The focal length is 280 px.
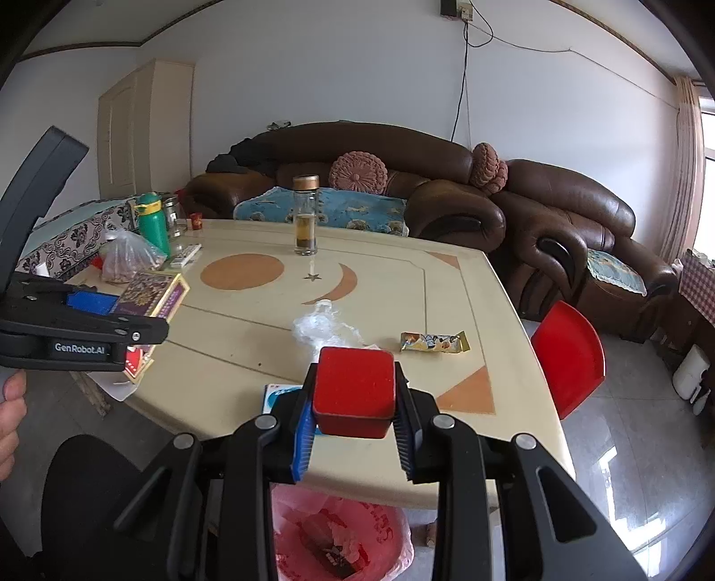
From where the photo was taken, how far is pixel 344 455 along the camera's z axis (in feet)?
0.865

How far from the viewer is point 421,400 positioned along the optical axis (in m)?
0.089

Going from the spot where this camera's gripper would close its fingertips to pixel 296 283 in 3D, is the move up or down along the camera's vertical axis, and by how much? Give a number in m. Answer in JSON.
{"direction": "up", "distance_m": 0.077}

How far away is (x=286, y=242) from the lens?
2.568 ft

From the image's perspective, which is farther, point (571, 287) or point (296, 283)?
point (571, 287)

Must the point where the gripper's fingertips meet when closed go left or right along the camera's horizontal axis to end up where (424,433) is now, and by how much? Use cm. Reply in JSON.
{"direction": "right", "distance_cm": 2.0}

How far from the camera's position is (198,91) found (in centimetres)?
181.5

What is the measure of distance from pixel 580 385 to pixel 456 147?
1.725m

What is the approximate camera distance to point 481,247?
1.192 meters

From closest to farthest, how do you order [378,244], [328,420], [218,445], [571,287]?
[218,445], [328,420], [378,244], [571,287]

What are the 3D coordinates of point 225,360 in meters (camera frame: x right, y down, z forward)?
(-0.190, 0.086, 0.367)

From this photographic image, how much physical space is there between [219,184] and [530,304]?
1.901 metres

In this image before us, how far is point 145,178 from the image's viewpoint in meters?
1.835

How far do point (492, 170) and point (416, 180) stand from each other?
0.530 metres

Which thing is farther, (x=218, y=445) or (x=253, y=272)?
(x=253, y=272)

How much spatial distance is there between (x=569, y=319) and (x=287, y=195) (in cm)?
152.0

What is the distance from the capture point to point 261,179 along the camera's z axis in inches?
64.74

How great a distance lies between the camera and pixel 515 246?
3.918ft

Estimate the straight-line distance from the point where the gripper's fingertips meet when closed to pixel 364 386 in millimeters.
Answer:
33

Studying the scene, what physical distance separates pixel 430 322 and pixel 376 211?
38.47 inches

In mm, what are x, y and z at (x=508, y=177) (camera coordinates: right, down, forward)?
(1070, -866, 1552)

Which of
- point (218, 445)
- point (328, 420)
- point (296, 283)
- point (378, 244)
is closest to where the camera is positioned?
point (218, 445)

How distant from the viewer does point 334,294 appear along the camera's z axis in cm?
54.5

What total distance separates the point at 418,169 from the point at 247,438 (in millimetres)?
1870

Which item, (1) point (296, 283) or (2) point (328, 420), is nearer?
(2) point (328, 420)

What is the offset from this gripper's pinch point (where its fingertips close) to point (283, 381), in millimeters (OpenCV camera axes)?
(-95, 69, 218)

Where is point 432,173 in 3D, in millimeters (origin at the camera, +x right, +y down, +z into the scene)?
(510, -850, 1621)
